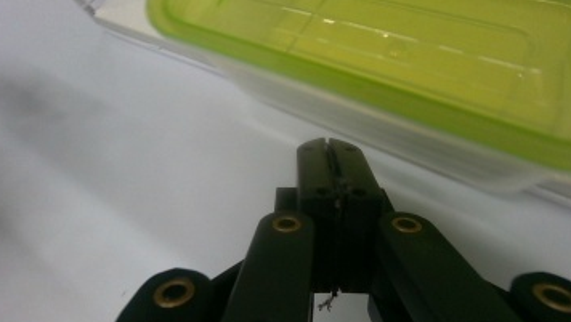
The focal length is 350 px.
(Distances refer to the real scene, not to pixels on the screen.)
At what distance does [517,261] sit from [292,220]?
0.091 meters

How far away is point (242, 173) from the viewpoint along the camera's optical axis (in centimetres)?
15.8

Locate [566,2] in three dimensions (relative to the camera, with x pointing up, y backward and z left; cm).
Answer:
(6.5, -13.9, -11.6)

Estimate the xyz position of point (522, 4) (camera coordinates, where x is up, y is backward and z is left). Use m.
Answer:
(0.067, -0.145, -0.101)

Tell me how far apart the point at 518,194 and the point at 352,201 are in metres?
0.086

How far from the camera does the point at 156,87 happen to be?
0.196 meters

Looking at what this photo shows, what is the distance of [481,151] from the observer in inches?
4.78

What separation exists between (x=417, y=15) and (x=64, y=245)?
196 mm

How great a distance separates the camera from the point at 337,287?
8.2 centimetres

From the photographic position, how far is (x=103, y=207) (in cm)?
16.9

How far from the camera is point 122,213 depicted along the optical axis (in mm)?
165

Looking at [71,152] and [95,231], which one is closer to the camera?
[95,231]

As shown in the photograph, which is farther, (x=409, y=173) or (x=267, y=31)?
(x=267, y=31)

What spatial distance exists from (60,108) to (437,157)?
8.24 inches

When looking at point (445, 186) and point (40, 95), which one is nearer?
point (445, 186)

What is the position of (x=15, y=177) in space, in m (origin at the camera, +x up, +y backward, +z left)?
(-0.009, -0.193, 0.148)

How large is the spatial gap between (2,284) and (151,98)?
0.368ft

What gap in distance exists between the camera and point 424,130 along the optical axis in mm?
131

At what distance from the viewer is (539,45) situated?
135mm

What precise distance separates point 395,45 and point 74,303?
0.179 meters

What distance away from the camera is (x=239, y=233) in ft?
0.480

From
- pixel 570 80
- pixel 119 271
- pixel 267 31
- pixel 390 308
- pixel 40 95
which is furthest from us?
pixel 40 95

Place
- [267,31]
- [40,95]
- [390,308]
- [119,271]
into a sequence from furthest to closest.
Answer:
1. [40,95]
2. [267,31]
3. [119,271]
4. [390,308]
